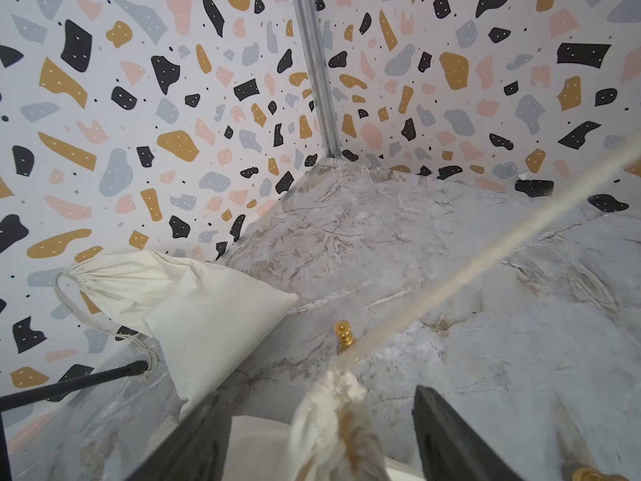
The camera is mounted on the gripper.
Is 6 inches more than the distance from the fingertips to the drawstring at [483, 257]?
no

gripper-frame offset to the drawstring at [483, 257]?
9.2 inches to the right, 3.8 inches down, 10.9 inches forward

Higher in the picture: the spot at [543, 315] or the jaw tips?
the spot at [543, 315]

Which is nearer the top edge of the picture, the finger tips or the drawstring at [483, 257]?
the drawstring at [483, 257]

